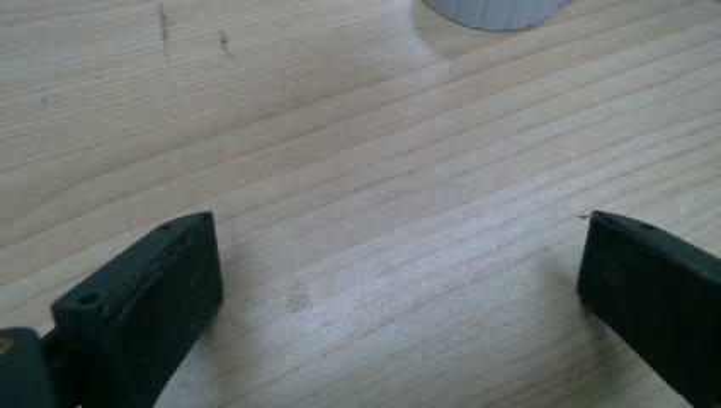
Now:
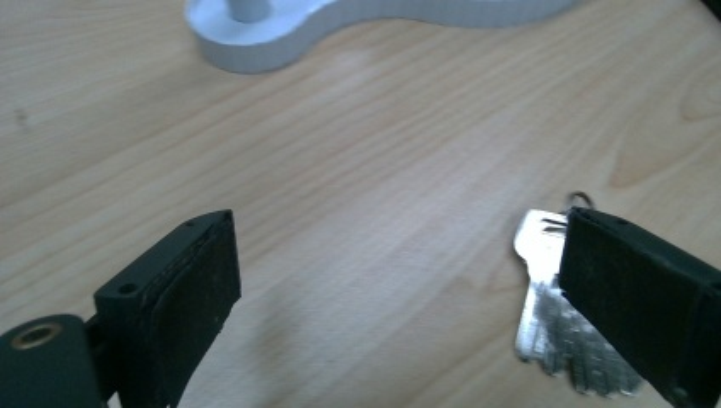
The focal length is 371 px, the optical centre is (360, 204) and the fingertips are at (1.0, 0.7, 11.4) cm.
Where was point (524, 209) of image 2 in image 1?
out of view
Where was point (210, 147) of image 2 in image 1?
[441, 109]
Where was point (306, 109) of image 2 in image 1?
[557, 83]
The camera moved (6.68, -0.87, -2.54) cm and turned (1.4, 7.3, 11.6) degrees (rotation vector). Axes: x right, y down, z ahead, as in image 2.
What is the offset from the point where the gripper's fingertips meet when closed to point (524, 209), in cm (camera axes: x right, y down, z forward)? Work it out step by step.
Same point in image 1: out of view, so can't triangulate
Depth: about 14.0 cm
Right of the camera = (x - centre x) * depth / focal length = (524 - 360) * 14.0 / 371 = 6.2 cm
Down from the camera = (y - centre y) * depth / focal length = (209 - 204) * 14.0 / 371 = 0.2 cm
Offset = (right, down, depth) - fingertips = (6.2, 0.2, 14.0) - (1.0, 0.7, 11.4) = (5.2, -0.5, 2.6) cm
Between the fingers? no
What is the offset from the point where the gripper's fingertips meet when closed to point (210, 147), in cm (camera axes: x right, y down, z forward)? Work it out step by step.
Same point in image 1: (441, 109)
Lens distortion: small
With the camera's turn undone = (441, 109) rotated by (-1.4, -7.3, -11.6) degrees = (373, 111)
Disparity in x = 373 - 210 = 163 px
Pixels from centre = 373 - 360 = 13 px
Depth = (focal length * move right - pixels from centre * move ahead) / disparity = (371 * 6.68 - 13 * (-2.54)) / 163 = (2478.28 - (-33.02)) / 163 = 2511.3 / 163 = 15.4 cm
Right of the camera = (x - centre x) * depth / focal length = (210 - 360) * 15.4 / 371 = -6.2 cm
Down from the camera = (y - centre y) * depth / focal length = (147 - 204) * 15.4 / 371 = -2.4 cm
Offset = (right, down, depth) - fingertips = (-6.2, -2.4, 15.4) - (1.0, 0.7, 11.4) = (-7.2, -3.1, 4.0) cm
Between the fingers? no
